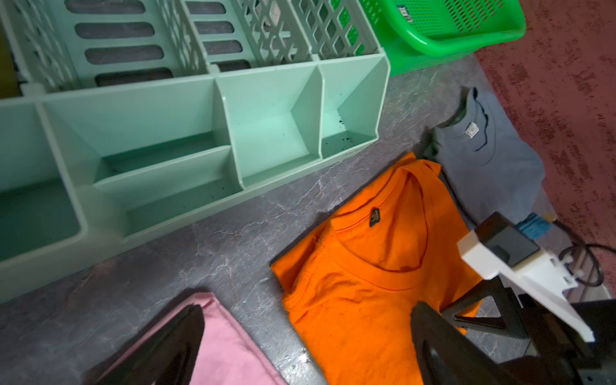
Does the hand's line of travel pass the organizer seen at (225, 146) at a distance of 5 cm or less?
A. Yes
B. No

B

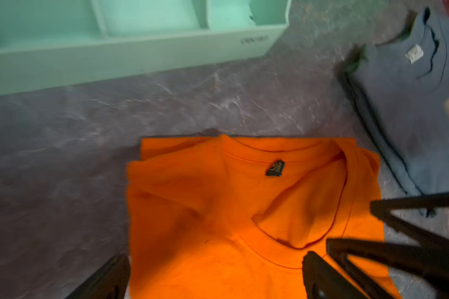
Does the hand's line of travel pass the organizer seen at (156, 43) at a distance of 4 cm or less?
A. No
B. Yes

A

